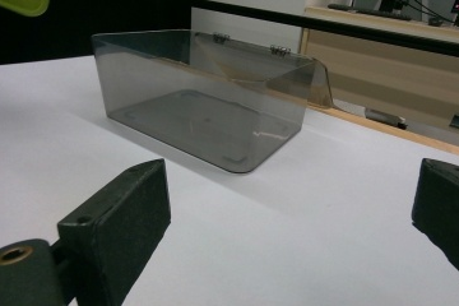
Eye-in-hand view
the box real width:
25.7 cm
